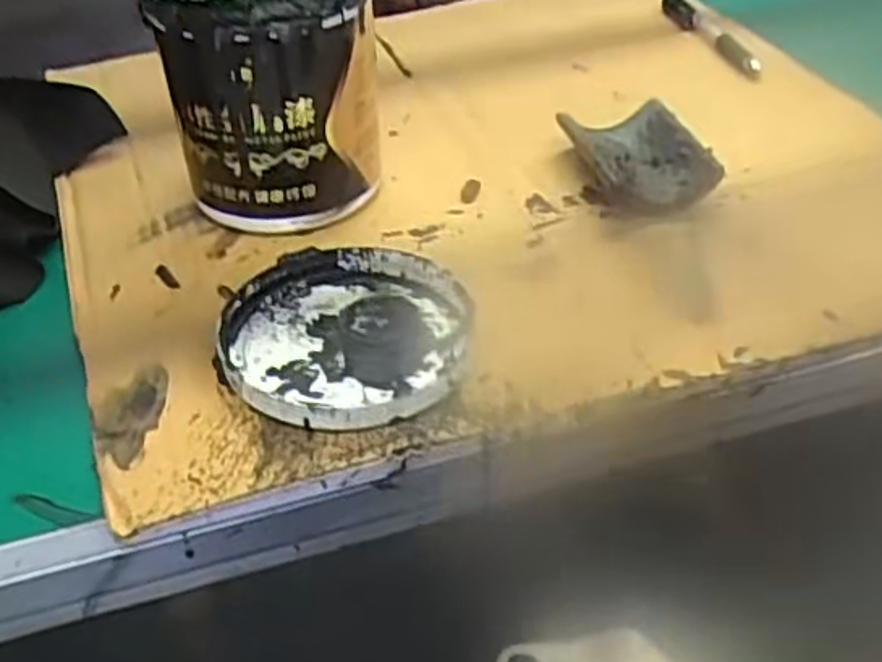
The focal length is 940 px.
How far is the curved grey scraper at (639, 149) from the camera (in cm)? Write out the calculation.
Endpoints: (557, 114), (723, 177)
Actual size ~ 10.4 cm
Size in pixels = sqrt((723 - 557)**2 + (177 - 114)**2) = 178 px
Depth = focal length * actual size / size in pixels = 940 * 10.4 / 178 = 54.9 cm
